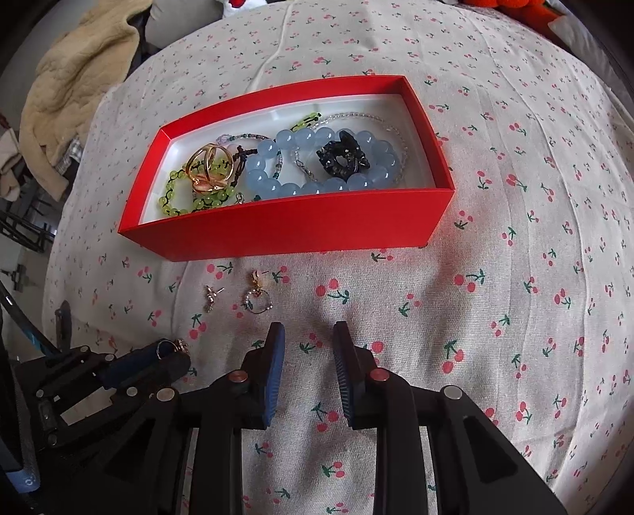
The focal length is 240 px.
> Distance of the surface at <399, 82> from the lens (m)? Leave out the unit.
0.111
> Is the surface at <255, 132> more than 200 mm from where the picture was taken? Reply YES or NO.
NO.
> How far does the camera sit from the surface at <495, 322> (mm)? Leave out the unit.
104
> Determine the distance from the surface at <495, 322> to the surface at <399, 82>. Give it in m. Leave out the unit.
0.153
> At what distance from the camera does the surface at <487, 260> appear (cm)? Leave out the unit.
11.3
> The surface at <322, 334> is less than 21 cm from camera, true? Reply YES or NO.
YES.
